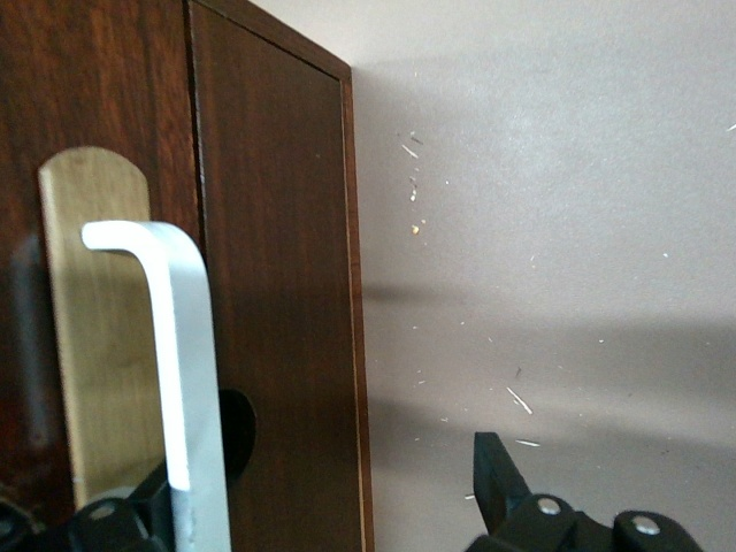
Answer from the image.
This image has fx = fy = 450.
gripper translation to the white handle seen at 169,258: 1.5 inches to the left, 2.9 inches up, 2.0 inches back
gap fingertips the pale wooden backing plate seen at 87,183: 4.7 inches
